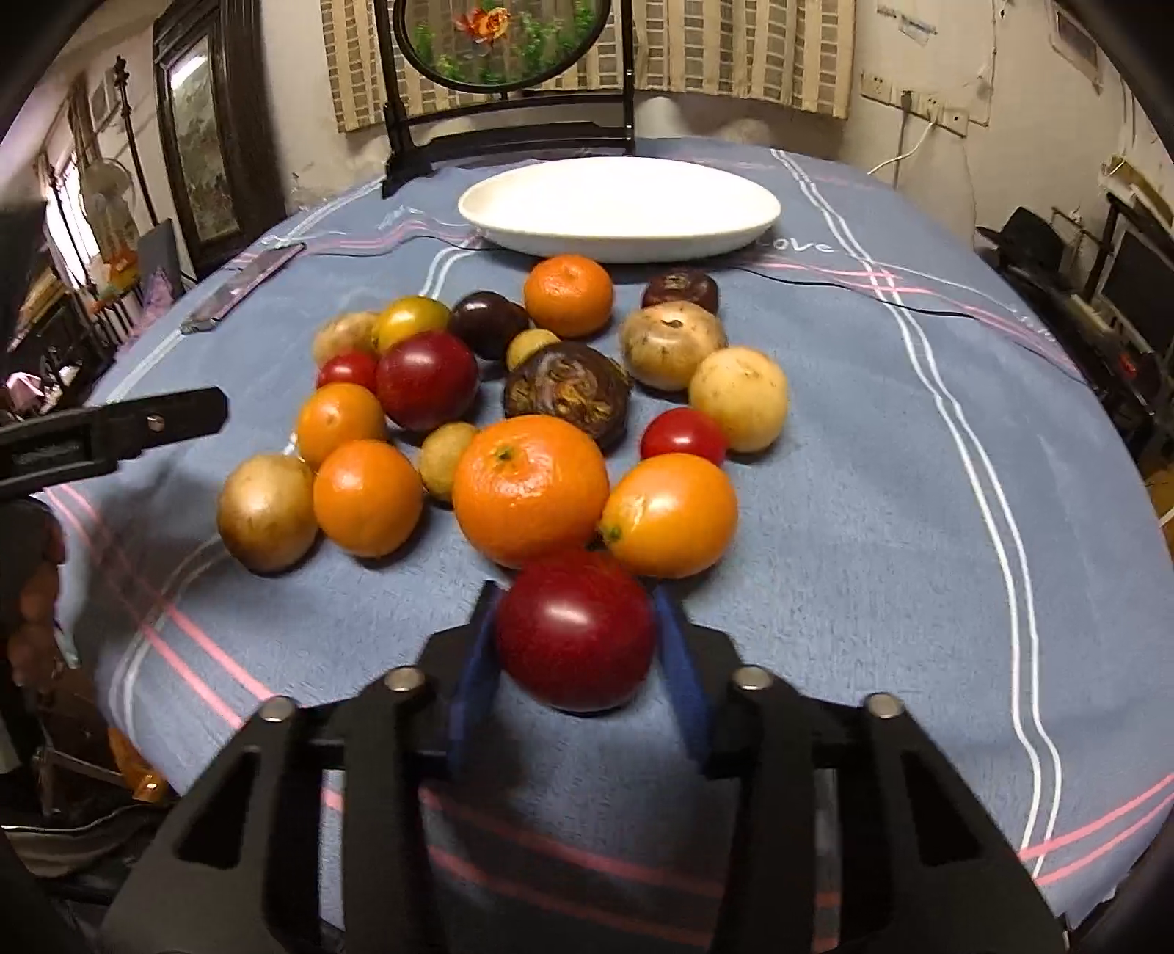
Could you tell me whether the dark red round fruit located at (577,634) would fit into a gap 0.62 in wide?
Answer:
no
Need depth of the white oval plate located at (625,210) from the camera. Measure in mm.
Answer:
approximately 333 mm
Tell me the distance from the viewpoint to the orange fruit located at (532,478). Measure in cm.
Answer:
approximately 11.3 cm
